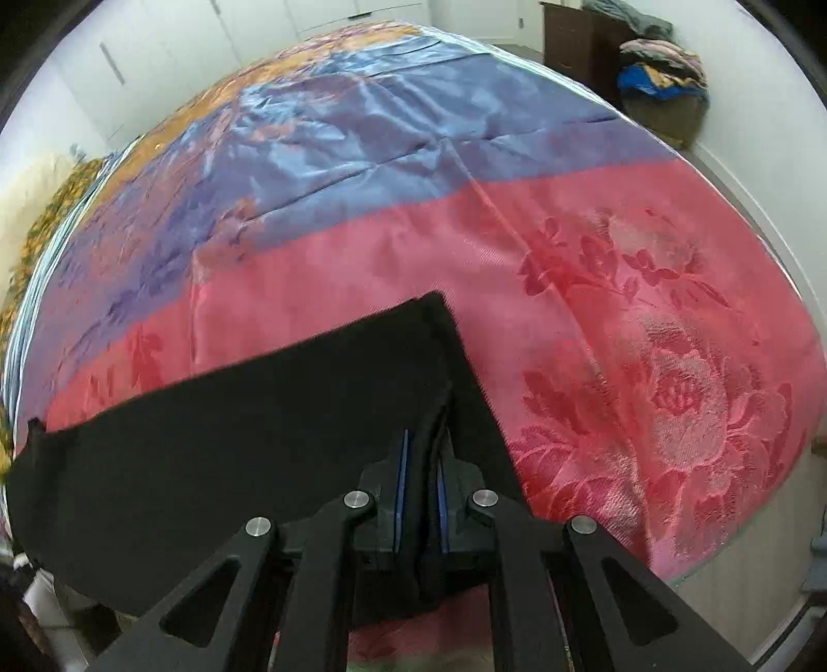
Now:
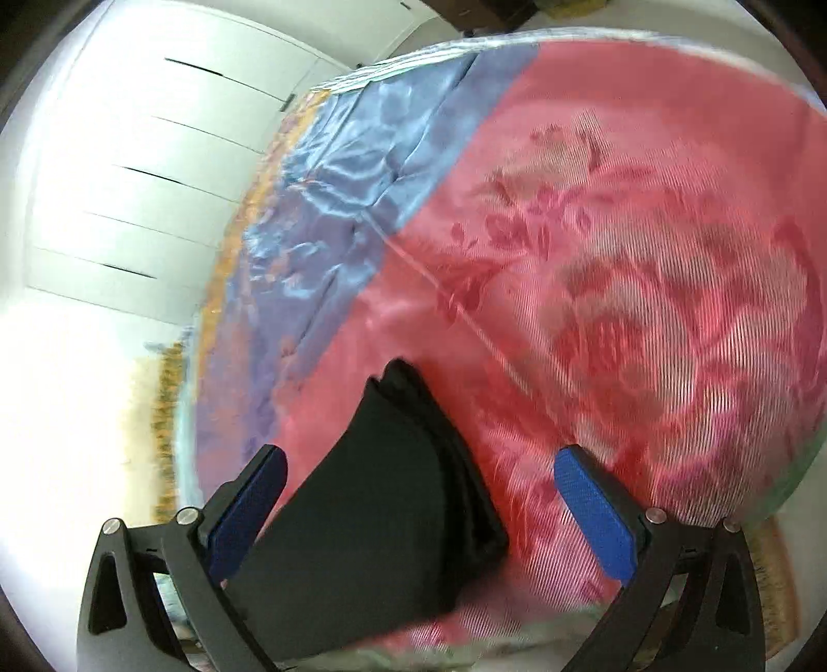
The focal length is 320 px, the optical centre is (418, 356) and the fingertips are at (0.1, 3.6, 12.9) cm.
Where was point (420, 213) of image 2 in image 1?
[516, 184]
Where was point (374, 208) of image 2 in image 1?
[460, 145]
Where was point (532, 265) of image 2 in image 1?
[614, 298]
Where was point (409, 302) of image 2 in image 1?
[481, 247]
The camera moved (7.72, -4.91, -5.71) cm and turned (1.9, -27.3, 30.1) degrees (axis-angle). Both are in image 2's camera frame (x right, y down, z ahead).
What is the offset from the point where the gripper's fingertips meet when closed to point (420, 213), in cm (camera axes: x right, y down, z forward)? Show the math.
Same point in image 1: (516, 184)
Lens distortion: large, but it has little effect on this depth
With the camera's turn undone = (516, 184) rotated by (-1.9, 27.3, -30.1) degrees = (579, 87)
Disparity in x = 579 - 420 = 159 px
Pixels from centre = 579 - 418 = 161 px
Depth = (focal length * move right - pixels from centre * move ahead) / disparity = (320 * 7.72 - 161 * (-5.71)) / 159 = (2470.4 - (-919.31)) / 159 = 3389.71 / 159 = 21.3 cm
Right of the camera ~ 0.2 cm
Down from the camera ~ -10.2 cm
From the fingertips = (right, down, depth) - fingertips = (0.2, -10.2, 21.3) - (0.1, 3.6, 12.9) = (0.1, -13.8, 8.4) cm
Is that point where the fingertips would close? no
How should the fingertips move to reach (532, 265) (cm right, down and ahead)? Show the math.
Same point in image 1: (614, 298)
Lens distortion: too large to triangulate
Depth by eye ~ 13.9 cm
Right of the camera ~ 5.3 cm
Down from the camera ~ -4.2 cm
From the fingertips = (right, down, depth) - fingertips = (5.3, -4.2, 13.9) - (0.1, 3.6, 12.9) = (5.2, -7.8, 1.0) cm
Is that point where the fingertips would close? no
